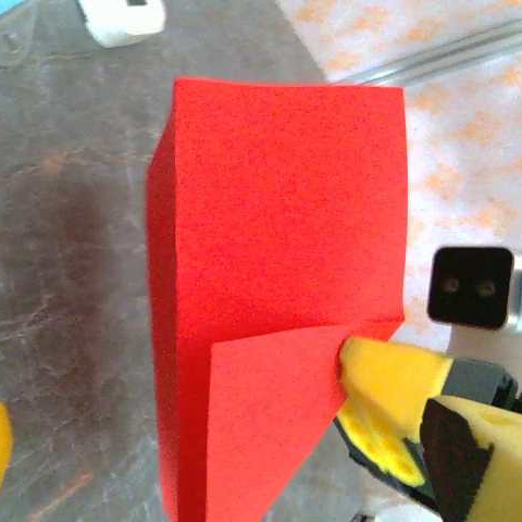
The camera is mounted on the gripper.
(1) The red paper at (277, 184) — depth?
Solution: 0.159 m or so.
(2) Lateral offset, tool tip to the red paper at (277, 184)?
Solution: About 0.023 m right, I think.
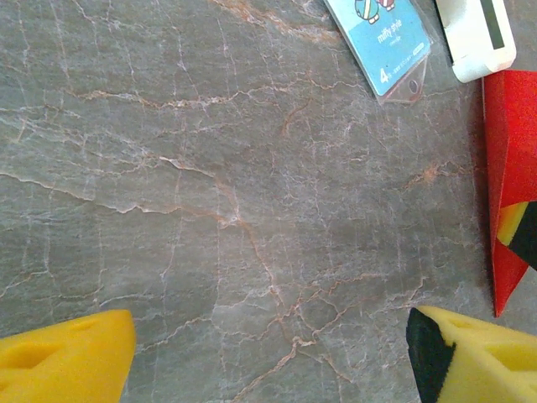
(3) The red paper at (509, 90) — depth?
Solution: 0.260 m or so.
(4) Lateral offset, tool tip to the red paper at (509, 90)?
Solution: About 0.191 m right, I think.
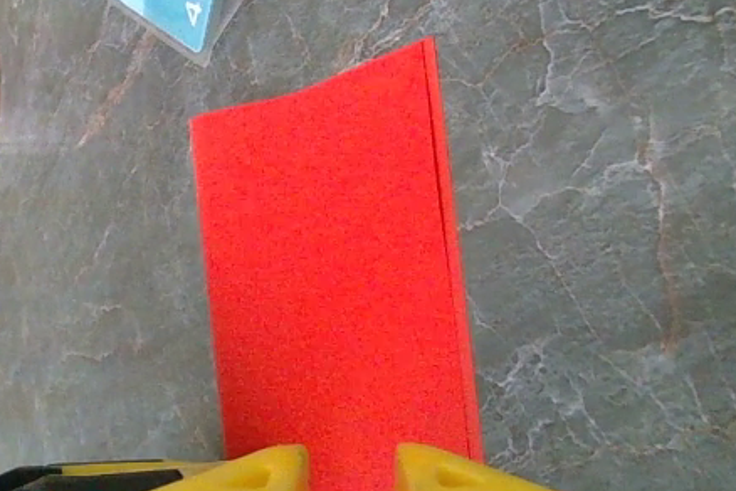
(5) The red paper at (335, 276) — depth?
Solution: 0.180 m or so.
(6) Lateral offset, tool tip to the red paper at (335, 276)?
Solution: About 0.005 m left, I think.
